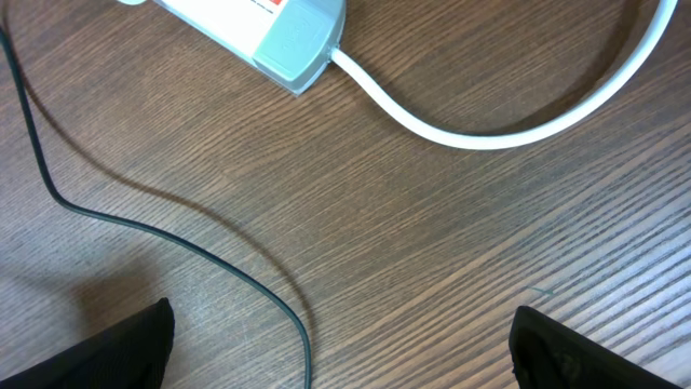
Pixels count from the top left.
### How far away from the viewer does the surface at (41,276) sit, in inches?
I'd estimate 9.3in.

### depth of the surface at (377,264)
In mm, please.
Close to 217mm.

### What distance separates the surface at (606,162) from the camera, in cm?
20.7cm.

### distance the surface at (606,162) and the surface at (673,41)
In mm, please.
Approximately 79mm.

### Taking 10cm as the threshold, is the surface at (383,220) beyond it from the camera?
Yep

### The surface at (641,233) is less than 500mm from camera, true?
Yep

